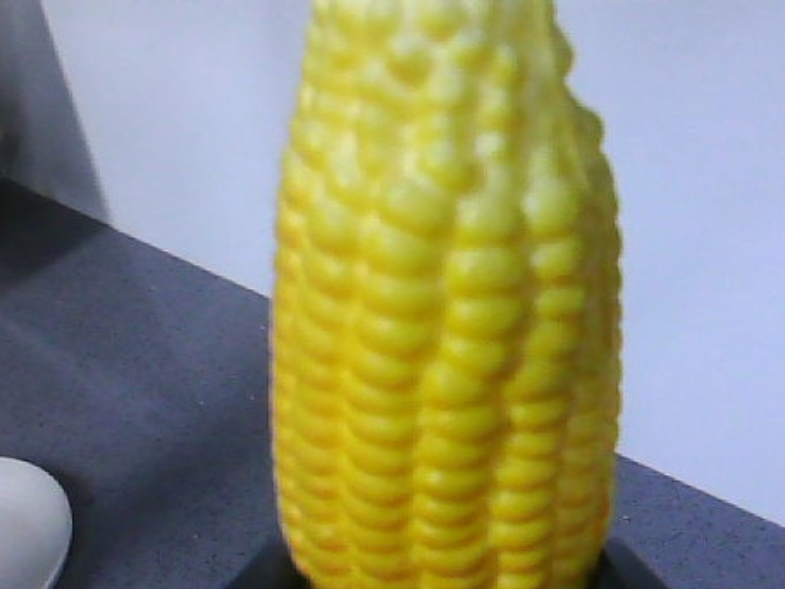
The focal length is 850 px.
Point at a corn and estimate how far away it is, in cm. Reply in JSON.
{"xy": [445, 331], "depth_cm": 7.8}
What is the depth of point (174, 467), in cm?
68.6
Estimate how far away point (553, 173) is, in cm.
7.5
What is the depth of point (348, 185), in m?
0.075
